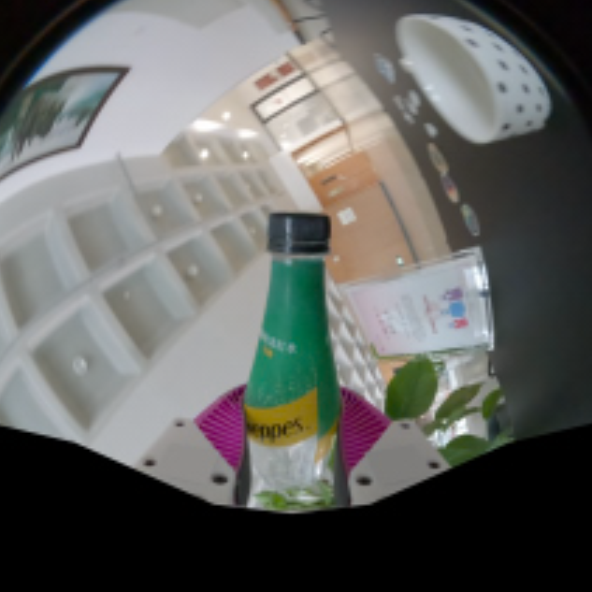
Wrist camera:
<question>the surface at 209,220 vs the surface at 231,346, which is further away
Tell me briefly.</question>
<answer>The surface at 209,220 is the farther one.</answer>
<question>Measure how far the surface at 141,394 and the surface at 453,144 are from each other. Tell me briefly.</question>
<answer>roughly 8.7 feet</answer>
<question>How far away from the viewer does the surface at 122,335 sit? Tell me briefly.</question>
<answer>Close to 6.4 feet.</answer>
<question>Tell me whether the surface at 453,144 is closer to the camera than the surface at 172,276.</question>
<answer>Yes</answer>
<question>Can you tell how far the surface at 340,136 is from the camera? Tell me briefly.</question>
<answer>Close to 21.0 feet.</answer>
<question>Guess how far the surface at 141,394 is from the lens. Tell me briefly.</question>
<answer>I'd estimate 6.2 feet.</answer>
<question>Q: distance between the surface at 172,276 and the surface at 340,136? Tell me briefly.</question>
<answer>Around 21.7 feet, point to point.</answer>
